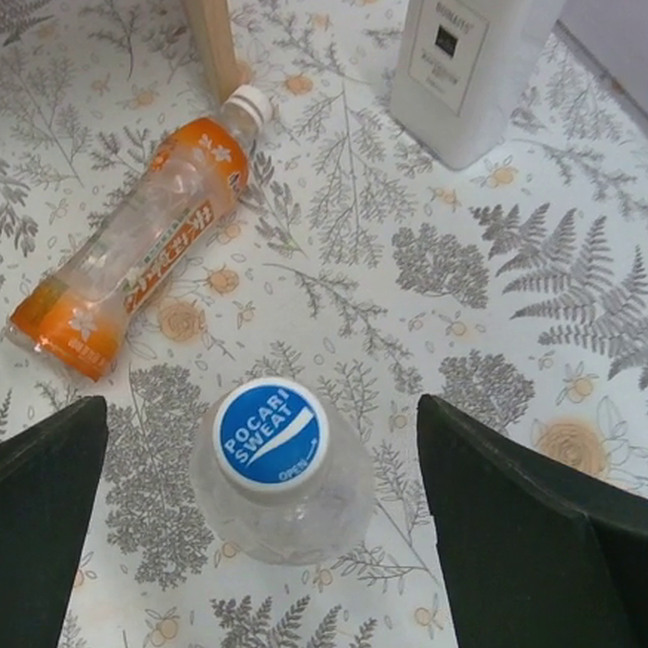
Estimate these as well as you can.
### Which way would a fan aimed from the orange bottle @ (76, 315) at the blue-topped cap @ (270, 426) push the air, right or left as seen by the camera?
Right

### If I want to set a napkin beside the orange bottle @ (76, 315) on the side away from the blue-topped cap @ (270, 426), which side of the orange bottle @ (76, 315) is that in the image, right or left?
Left

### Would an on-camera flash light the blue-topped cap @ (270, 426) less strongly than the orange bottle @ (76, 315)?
No

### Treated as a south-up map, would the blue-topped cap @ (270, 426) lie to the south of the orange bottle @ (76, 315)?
No

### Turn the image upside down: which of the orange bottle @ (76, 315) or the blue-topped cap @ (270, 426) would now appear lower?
The orange bottle

